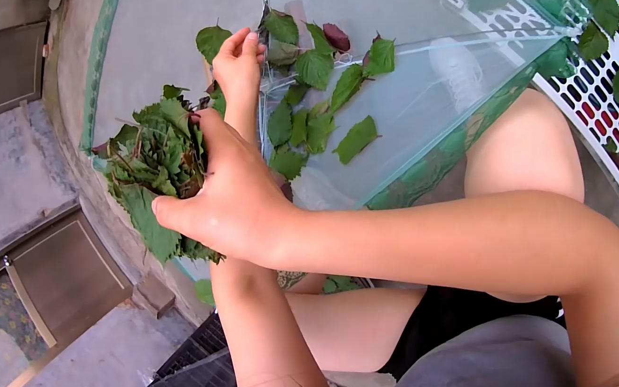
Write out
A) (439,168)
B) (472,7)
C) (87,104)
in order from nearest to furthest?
1. (439,168)
2. (472,7)
3. (87,104)

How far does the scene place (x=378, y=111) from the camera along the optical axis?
0.30m

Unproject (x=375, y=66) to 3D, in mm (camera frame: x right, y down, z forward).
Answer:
(83, -160, 332)

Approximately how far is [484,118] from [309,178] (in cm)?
25.5

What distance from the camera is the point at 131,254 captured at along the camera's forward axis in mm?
1864

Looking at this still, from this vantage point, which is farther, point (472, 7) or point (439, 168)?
point (472, 7)

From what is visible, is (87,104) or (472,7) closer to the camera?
(472,7)

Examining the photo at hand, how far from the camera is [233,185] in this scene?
17.4 cm

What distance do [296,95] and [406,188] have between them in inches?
11.11

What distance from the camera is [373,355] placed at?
464mm

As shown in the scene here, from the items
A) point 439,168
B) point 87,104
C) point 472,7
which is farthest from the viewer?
point 87,104

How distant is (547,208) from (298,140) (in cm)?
38.0

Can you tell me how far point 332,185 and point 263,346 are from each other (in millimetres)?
195

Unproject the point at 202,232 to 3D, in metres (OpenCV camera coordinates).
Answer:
(-0.066, 0.024, 0.169)

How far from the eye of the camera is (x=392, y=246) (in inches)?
6.17

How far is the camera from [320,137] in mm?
399

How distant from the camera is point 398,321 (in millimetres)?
472

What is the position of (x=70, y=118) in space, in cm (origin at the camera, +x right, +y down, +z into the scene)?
(-198.0, -57.6, 169.5)

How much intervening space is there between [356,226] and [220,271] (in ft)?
0.69

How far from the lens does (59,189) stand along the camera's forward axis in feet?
5.74

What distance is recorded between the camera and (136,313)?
163.7 cm

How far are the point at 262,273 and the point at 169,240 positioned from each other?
151mm
